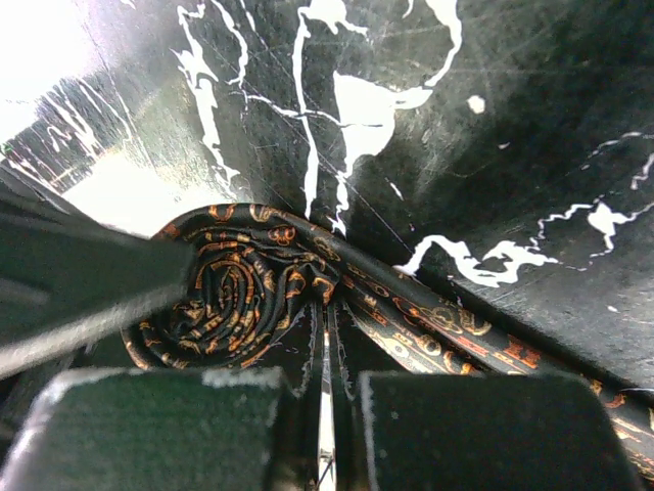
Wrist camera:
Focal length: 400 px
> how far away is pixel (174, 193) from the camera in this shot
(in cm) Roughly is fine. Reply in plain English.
Relative to the camera, pixel (174, 193) sits at a depth of 18 cm.
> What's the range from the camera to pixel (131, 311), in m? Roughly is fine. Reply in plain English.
Along the camera's viewing axis, pixel (131, 311) is 0.11 m out.
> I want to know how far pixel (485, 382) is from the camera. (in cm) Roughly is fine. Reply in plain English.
Pixel (485, 382) has a depth from the camera of 3 cm.
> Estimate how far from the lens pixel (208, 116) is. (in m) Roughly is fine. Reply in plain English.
Relative to the camera, pixel (208, 116) sits at a depth of 0.11 m.
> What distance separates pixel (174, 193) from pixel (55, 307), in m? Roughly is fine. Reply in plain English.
The distance of pixel (174, 193) from pixel (55, 307) is about 0.09 m.
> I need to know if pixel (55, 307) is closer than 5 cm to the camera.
no
